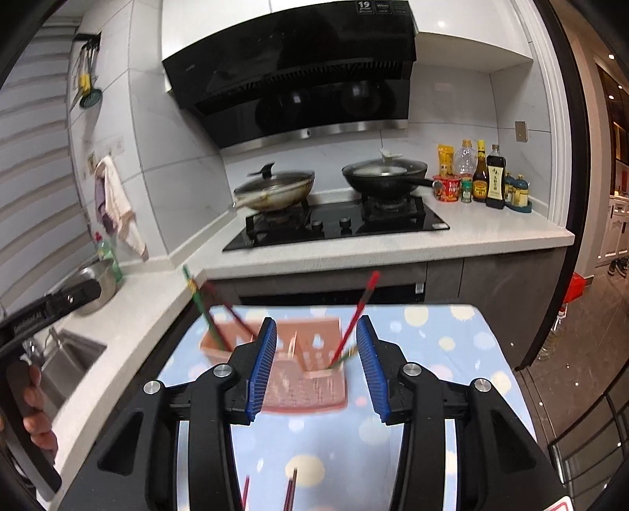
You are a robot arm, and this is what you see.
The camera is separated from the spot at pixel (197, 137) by 88.4 cm.
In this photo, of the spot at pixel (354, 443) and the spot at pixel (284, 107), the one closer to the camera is the spot at pixel (354, 443).
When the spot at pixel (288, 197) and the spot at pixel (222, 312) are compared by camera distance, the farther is the spot at pixel (288, 197).
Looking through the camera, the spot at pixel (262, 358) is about 9.1 cm away.
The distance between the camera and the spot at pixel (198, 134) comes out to 89.1 cm.
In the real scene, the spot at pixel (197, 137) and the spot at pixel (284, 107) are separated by 40.4 cm, point to point.
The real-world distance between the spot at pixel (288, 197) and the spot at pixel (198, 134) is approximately 56.2 cm.
